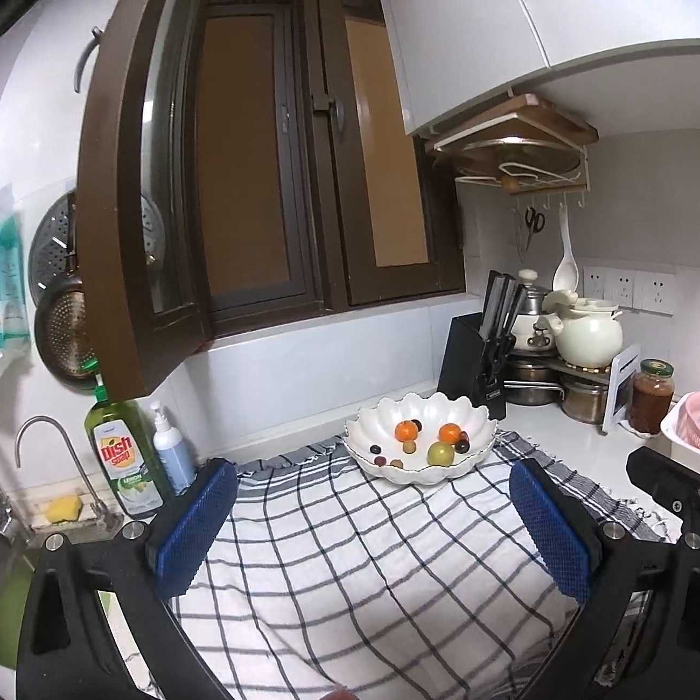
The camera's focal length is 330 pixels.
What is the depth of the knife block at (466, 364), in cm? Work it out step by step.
Physical size ≈ 18.9 cm
Opposite edges: (458, 317), (473, 405)
Size in the image = √((473 - 458)² + (405 - 317)²) = 89 px
Depth = focal length · physical size / size in the image = 330 · 18.9 / 89 = 70.1 cm
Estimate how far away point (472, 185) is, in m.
0.765
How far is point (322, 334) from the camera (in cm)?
67.1
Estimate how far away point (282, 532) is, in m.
0.447
